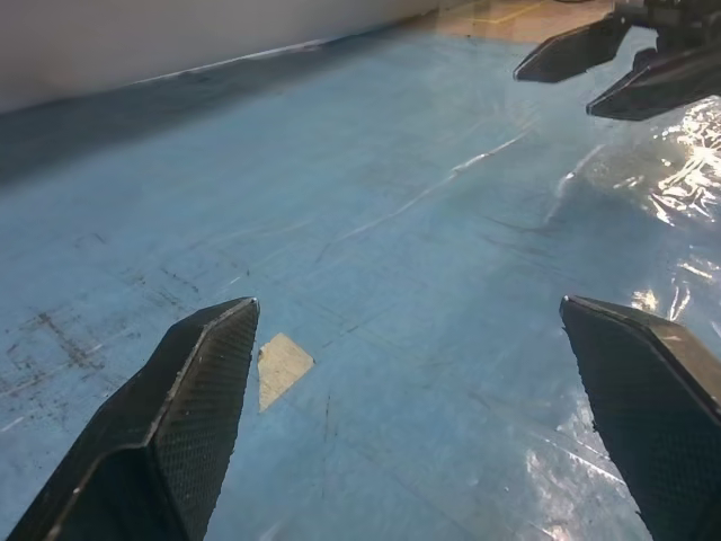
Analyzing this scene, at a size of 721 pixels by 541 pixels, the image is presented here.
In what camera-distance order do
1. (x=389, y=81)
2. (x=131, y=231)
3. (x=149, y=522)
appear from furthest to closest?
1. (x=389, y=81)
2. (x=131, y=231)
3. (x=149, y=522)

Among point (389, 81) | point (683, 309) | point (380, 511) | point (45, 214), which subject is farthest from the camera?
point (389, 81)

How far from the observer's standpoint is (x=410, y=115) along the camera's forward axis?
15.70 inches

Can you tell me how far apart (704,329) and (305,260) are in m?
0.182

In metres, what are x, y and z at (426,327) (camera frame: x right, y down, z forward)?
(0.028, 0.023, 0.190)

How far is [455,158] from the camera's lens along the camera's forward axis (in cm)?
32.3

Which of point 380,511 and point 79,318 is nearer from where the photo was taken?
point 380,511

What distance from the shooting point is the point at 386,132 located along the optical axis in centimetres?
36.6

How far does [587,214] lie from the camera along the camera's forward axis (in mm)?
257

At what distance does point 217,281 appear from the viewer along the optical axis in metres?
0.219

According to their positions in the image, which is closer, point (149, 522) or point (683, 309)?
point (149, 522)

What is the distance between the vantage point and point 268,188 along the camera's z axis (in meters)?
0.294

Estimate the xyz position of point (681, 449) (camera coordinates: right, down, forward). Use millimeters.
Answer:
(48, 27, 66)

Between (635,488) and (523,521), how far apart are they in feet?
0.195

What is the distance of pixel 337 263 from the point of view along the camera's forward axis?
0.747 ft

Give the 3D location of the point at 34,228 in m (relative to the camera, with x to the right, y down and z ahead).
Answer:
(-0.199, -0.027, 0.267)

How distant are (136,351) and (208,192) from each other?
5.48 inches

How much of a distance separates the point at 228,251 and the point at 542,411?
0.170 m

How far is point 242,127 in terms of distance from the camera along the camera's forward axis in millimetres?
387

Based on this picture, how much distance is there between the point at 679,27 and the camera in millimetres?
224

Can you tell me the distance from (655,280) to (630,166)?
13.0cm

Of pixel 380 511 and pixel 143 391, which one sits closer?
pixel 143 391
